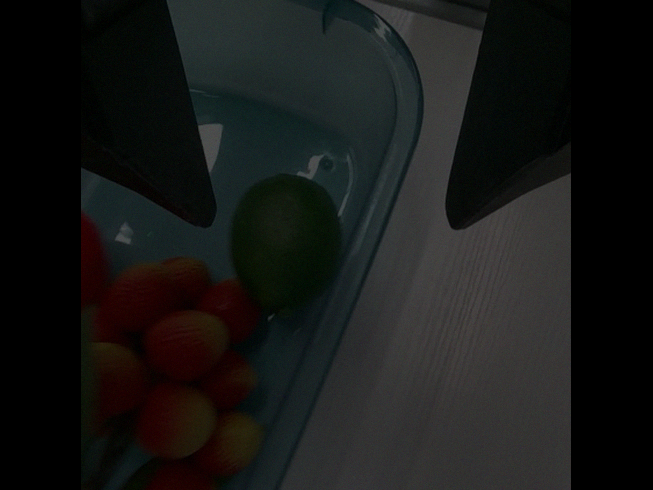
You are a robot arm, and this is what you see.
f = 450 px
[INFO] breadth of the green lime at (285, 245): 63 millimetres.
